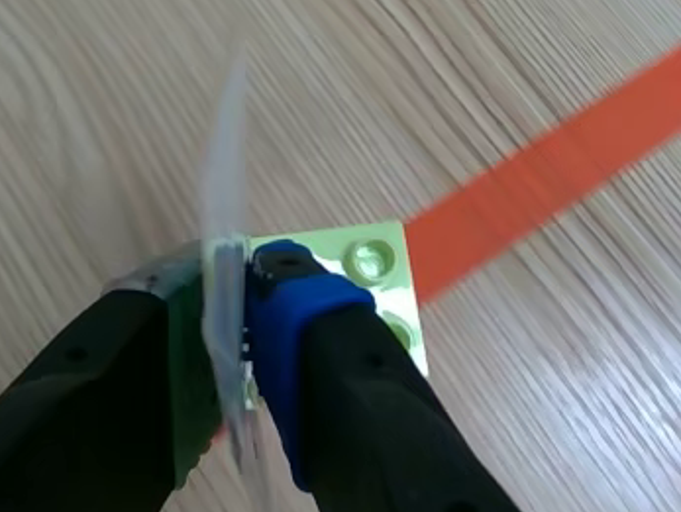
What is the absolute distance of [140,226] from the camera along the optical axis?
20.4 cm

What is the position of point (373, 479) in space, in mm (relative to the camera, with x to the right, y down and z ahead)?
(3, 22, 76)

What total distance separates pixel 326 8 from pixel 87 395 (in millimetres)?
162

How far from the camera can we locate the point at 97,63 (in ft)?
0.710

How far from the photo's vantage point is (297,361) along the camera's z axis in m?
0.108

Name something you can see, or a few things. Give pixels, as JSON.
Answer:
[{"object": "card", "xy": [226, 204]}, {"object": "pale green block", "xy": [371, 277]}]

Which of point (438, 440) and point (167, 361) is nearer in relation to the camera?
point (438, 440)

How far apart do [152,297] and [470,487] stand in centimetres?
5.7

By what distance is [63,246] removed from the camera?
20.2 centimetres

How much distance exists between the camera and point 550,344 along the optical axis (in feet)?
0.647

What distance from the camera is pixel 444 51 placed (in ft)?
0.716

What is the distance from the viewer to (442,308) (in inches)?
7.85

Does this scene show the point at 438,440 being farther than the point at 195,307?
No

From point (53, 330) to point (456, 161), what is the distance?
0.378ft

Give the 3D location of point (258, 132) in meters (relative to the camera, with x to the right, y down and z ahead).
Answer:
(-0.023, -0.034, 0.211)

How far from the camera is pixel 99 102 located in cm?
21.3

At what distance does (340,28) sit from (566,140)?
0.233ft

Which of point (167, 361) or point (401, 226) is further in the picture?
point (401, 226)
